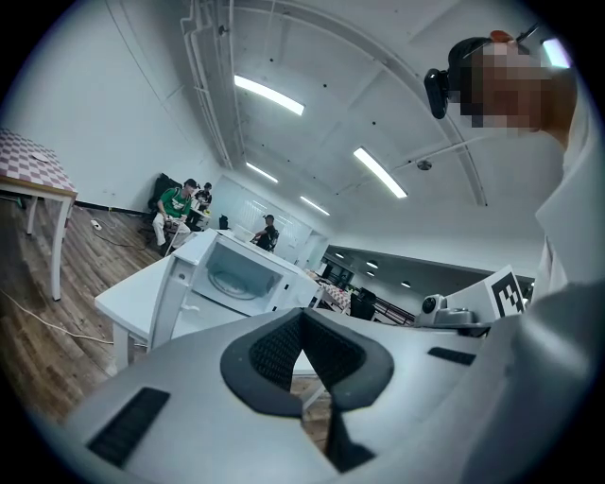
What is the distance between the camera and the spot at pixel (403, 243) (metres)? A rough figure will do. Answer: About 3.07 m from the camera.
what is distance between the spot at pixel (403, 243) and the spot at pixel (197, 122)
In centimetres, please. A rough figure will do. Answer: ~590 cm
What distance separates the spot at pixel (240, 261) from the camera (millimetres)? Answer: The depth is 691 mm.
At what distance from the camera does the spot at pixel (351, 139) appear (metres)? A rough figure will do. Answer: Approximately 2.61 m.
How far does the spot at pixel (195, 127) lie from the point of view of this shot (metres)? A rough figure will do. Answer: Close to 2.48 m.
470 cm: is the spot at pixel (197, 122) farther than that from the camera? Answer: Nope.
